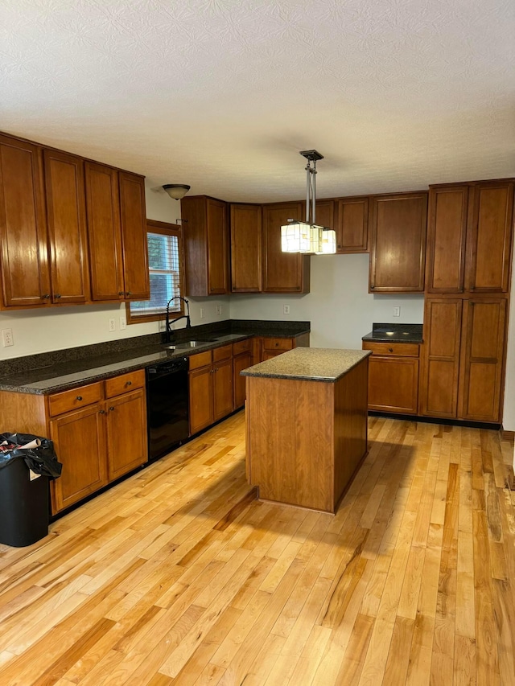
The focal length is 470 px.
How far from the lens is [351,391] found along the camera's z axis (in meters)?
3.31

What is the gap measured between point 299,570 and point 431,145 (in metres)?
2.73

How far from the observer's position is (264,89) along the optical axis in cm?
215

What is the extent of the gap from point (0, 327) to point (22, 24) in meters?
1.92

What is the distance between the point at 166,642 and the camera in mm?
1958

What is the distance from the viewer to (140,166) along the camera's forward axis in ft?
11.7

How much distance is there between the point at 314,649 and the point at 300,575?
49cm

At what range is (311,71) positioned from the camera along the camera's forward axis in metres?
1.99

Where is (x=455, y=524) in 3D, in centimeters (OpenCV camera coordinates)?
(120, 111, 286)

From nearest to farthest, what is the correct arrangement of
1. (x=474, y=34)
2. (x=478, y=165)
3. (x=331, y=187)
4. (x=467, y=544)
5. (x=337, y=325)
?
(x=474, y=34), (x=467, y=544), (x=478, y=165), (x=331, y=187), (x=337, y=325)

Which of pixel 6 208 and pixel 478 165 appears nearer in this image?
pixel 6 208

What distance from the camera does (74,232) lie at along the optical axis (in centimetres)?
325

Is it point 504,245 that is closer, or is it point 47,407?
point 47,407

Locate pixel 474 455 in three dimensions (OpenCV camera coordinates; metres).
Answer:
(1.82, 0.94, 3.94)

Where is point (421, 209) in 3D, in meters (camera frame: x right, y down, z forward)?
(1.63, -1.33, 4.67)

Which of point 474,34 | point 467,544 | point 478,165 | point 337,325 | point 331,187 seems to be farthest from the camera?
point 337,325

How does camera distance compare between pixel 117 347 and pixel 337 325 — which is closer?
pixel 117 347

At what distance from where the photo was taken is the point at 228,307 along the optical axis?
600 cm

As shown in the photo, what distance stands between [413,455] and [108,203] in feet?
10.4

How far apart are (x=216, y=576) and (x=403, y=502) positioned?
141cm

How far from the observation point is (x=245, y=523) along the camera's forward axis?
2910 millimetres

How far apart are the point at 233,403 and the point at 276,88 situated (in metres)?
3.44

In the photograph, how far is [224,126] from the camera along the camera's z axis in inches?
105
